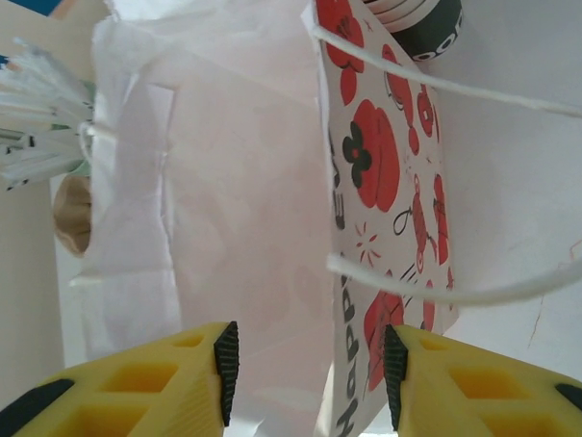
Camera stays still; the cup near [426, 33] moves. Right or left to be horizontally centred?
left
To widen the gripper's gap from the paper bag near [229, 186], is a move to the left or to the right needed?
right
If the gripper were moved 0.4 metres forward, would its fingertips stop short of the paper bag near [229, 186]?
nope
